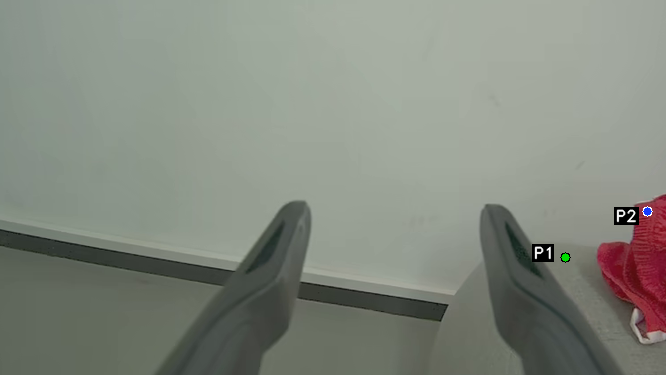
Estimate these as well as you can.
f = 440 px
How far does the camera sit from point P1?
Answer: 0.410 m from the camera.
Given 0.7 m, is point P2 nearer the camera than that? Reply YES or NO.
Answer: YES
